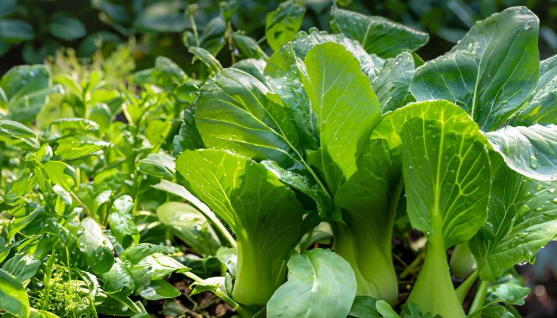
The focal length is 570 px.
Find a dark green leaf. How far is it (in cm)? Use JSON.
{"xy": [487, 69], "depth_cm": 52.3}
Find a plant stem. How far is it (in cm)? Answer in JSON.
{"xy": [479, 299], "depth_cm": 51.8}
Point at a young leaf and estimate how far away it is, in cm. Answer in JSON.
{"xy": [247, 216], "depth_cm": 48.2}
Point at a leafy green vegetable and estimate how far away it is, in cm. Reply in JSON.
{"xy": [315, 287], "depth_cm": 41.8}
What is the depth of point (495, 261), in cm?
48.3
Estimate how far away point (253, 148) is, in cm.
51.0
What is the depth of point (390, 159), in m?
0.493
